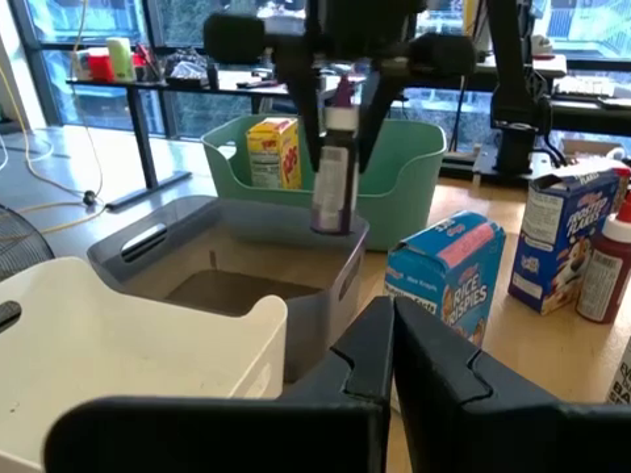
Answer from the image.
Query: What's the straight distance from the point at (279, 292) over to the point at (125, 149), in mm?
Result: 3849 mm
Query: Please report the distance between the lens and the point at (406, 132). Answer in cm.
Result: 56.4 cm
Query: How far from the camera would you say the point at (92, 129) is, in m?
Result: 4.032 m
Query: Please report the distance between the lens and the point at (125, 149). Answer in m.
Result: 3.829 m
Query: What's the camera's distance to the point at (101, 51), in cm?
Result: 235.6 cm
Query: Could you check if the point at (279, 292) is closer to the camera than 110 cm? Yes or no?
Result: yes
